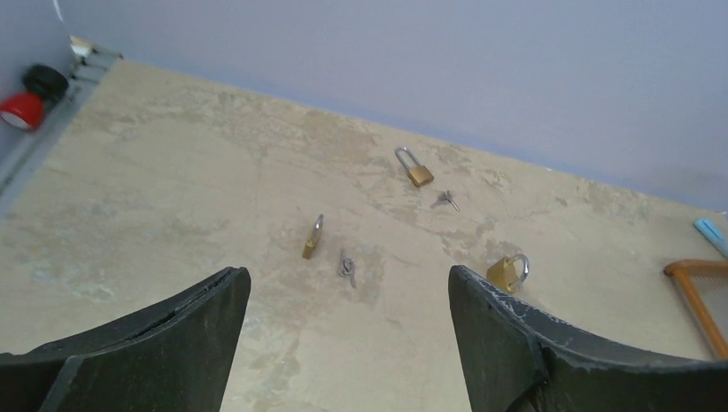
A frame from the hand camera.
(1) Please compute the straight-line distance between the surface at 509,105 and the surface at 228,347.
Solution: That's roughly 55.7 cm.
(2) Give the 3D distance separating the surface at 438,325 and the surface at 507,31.
Solution: 37.6 cm
(3) distance the surface at 255,294 and the surface at 512,72
Solution: About 44.4 cm apart.
